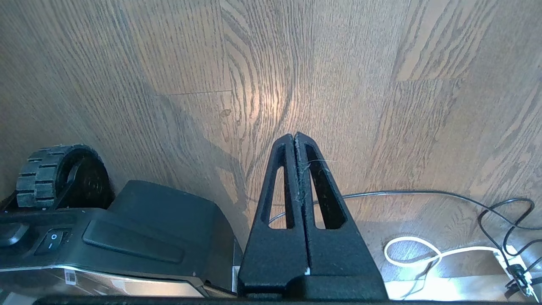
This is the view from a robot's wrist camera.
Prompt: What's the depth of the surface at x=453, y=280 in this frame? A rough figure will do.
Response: around 86 cm

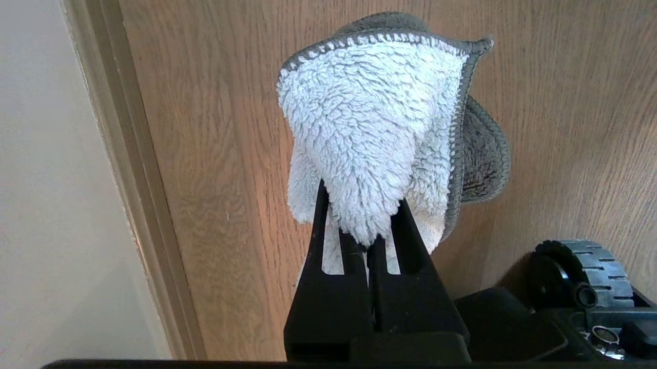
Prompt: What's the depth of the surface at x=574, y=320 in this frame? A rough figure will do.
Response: around 35 cm

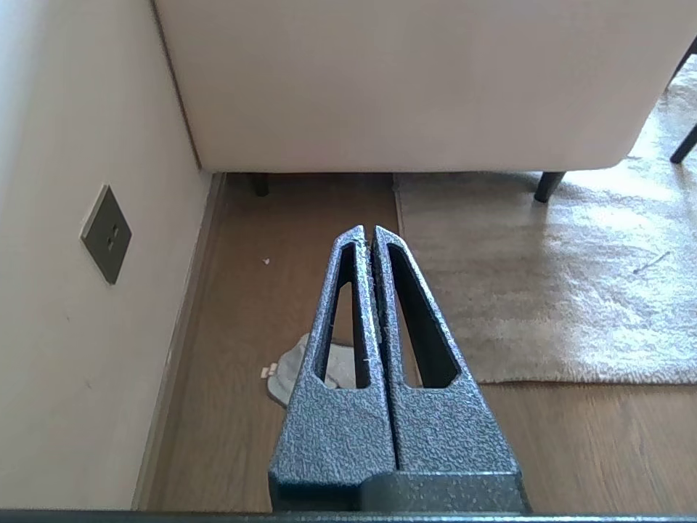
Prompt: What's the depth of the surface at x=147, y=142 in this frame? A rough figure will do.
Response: around 66 cm

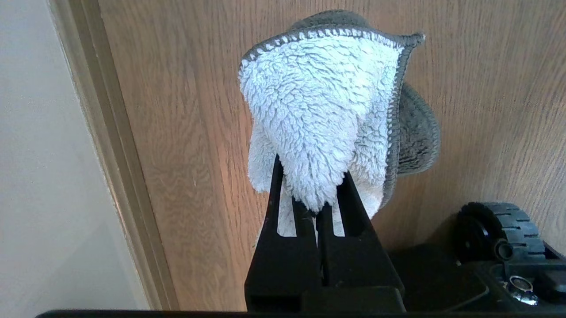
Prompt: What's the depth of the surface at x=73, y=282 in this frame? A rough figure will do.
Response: around 37 cm

